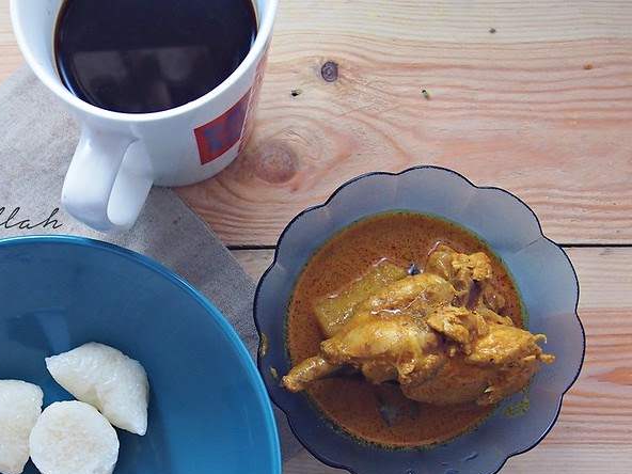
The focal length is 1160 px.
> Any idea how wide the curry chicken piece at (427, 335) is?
5.9 centimeters.
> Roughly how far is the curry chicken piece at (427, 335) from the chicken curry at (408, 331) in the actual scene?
0.8 centimeters.
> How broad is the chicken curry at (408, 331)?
11.0 centimeters.
